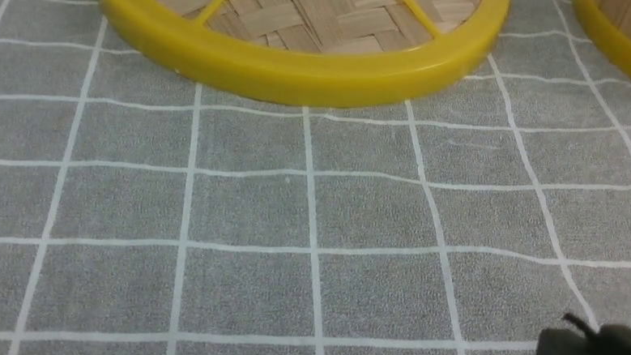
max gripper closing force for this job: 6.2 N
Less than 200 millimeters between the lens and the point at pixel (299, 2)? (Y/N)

N

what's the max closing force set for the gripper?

6.2 N

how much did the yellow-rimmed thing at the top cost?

can't tell its price from a photo.

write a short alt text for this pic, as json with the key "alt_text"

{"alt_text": "yellow-rimmed woven items on a grey cloth with a white grid, with something dark in the bottom right corner"}

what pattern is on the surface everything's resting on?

a grid of white lines on grey

